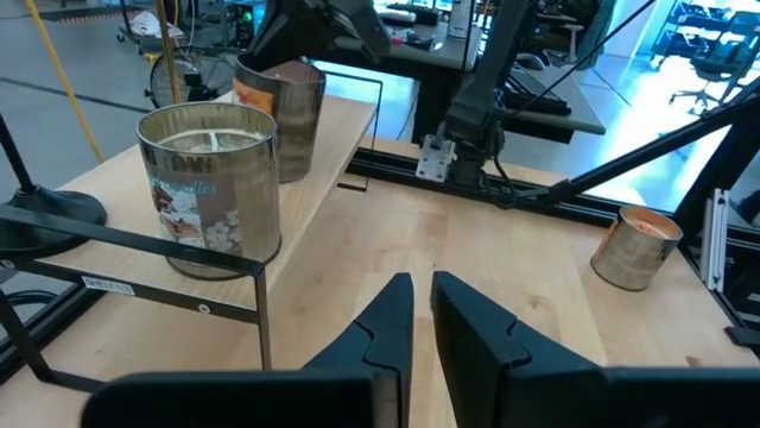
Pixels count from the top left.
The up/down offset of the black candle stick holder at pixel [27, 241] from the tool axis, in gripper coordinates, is 0.04 metres down.
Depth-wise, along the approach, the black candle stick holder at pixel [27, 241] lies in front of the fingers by 0.12 metres.
